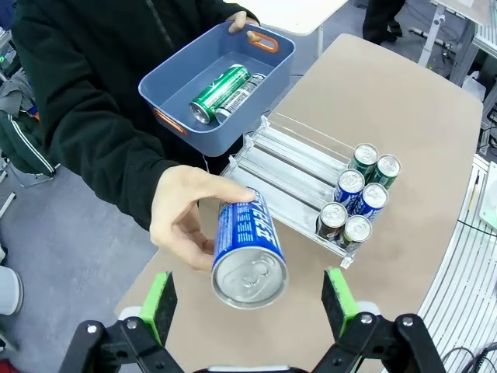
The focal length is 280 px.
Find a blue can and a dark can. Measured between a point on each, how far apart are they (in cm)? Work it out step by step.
Blue can: pixel (373, 198), depth: about 49.6 cm
Dark can: pixel (334, 215), depth: about 51.3 cm
Difference across the image: about 8.3 cm
Depth difference = 51.3 - 49.6 = 1.7 cm
Total distance = sqrt(difference across the image^2 + depth difference^2) = sqrt(8.3^2 + 1.7^2) = 8.5 cm
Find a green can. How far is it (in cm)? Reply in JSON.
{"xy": [204, 105], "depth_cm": 47.4}
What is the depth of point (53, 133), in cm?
38.3
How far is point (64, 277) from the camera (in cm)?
158.5
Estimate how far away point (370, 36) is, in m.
2.00
